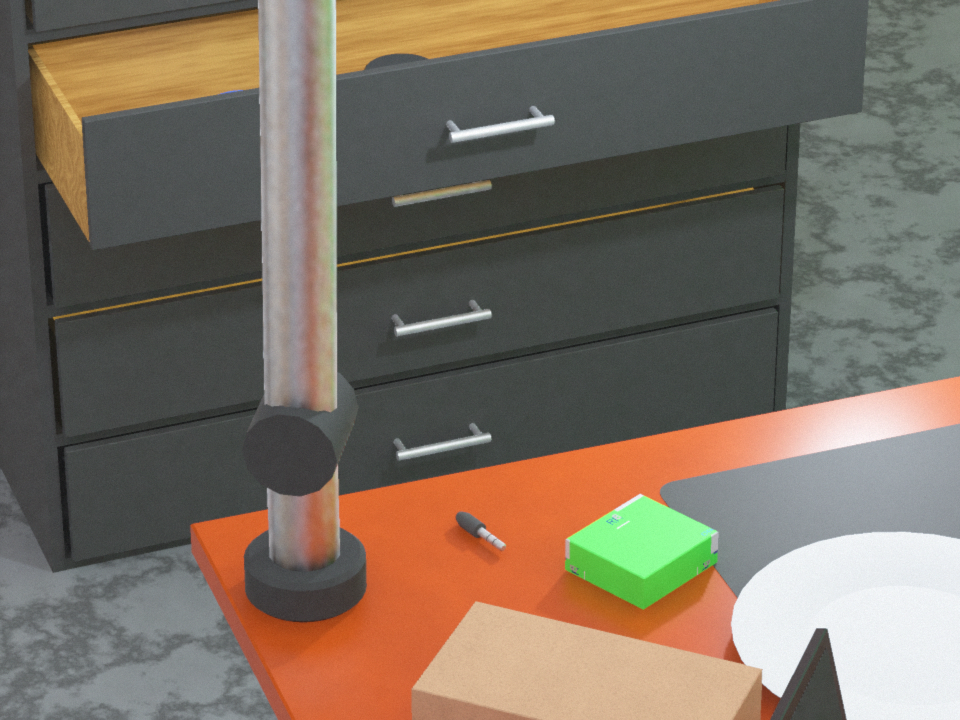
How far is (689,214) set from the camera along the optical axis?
4.039m

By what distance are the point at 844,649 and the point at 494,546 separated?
289 mm

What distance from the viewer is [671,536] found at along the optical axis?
265.1 cm

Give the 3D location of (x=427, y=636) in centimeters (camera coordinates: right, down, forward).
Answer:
(-3.9, 20.4, 259.0)

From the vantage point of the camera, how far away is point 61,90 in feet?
12.286

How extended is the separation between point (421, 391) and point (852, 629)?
1.482 m

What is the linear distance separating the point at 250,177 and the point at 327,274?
1122 millimetres

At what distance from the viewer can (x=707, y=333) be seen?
4132mm

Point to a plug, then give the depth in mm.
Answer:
[477, 529], 2698 mm

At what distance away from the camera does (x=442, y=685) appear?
2443 mm

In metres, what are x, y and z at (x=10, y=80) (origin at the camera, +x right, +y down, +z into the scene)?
(-0.492, -0.293, 3.683)

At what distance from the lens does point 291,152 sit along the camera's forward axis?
7.950ft

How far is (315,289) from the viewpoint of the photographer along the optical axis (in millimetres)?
2482

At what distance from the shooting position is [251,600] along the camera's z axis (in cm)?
261.8

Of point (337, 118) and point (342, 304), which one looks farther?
point (342, 304)

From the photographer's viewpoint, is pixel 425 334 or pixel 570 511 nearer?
pixel 570 511

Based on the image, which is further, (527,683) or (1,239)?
(1,239)

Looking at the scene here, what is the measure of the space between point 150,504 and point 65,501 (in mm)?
95
